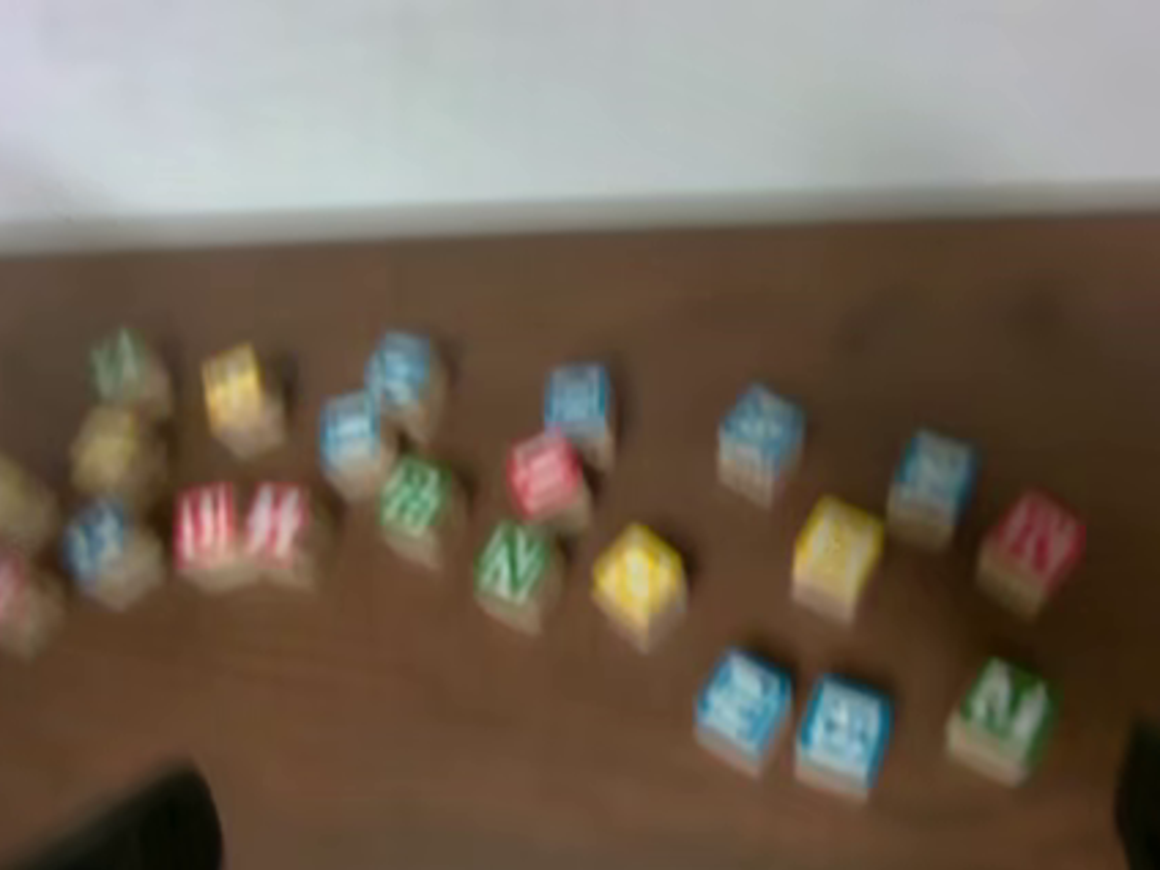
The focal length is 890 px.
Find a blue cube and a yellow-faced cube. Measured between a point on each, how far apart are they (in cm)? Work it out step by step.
Blue cube: pixel (748, 693), depth: about 35.5 cm
Yellow-faced cube: pixel (841, 543), depth: about 37.9 cm
Offset across the image: about 7.3 cm
Depth offset = 37.9 - 35.5 = 2.4 cm
Total distance = sqrt(offset across the image^2 + depth offset^2) = sqrt(7.3^2 + 2.4^2) = 7.7 cm
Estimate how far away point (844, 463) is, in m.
0.429
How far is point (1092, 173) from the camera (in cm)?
46.6
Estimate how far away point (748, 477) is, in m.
0.427
